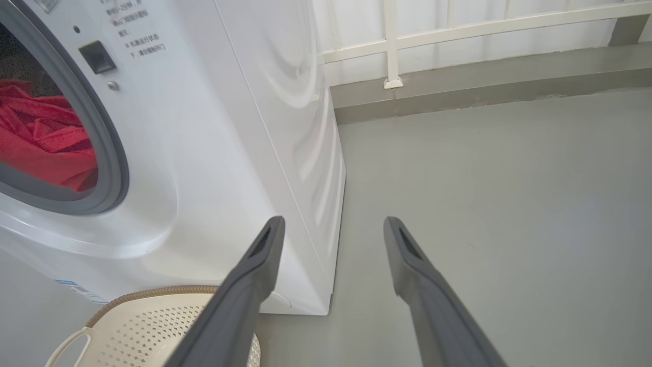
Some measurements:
- Distance of the machine at 229,153 from the lens?
- 22.0 cm.
- Range to the white railing at 459,35?
- 97.0 cm.
- Which of the surface at 155,148 and the surface at 306,16 is at the front, depth-wise?
- The surface at 155,148.
- The surface at 306,16 is how far from the machine at 229,153?
- 37.3 cm.
- depth of the surface at 86,185
- 31.2 cm.
- What's the camera's distance to the surface at 314,282?
- 38.9 cm.
